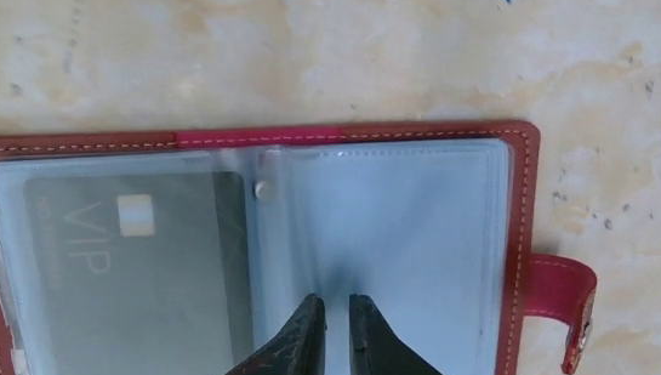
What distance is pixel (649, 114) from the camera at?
It's 156 millimetres away.
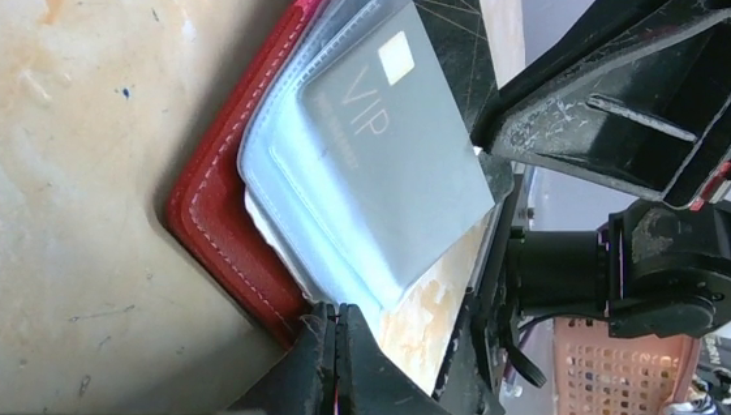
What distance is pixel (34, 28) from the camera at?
It's 78 millimetres away.
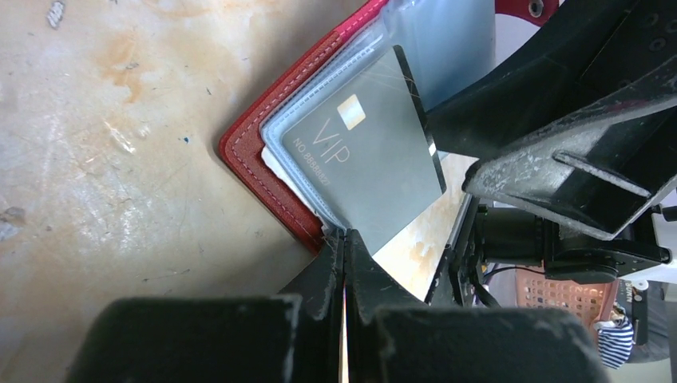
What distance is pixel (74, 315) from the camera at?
It's 73 millimetres away.
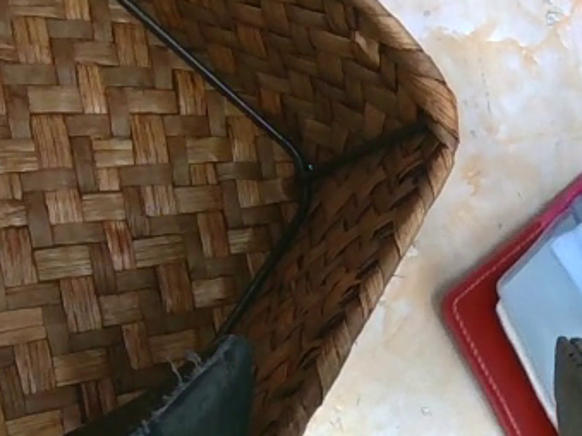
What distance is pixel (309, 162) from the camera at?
It's 234 millimetres away.
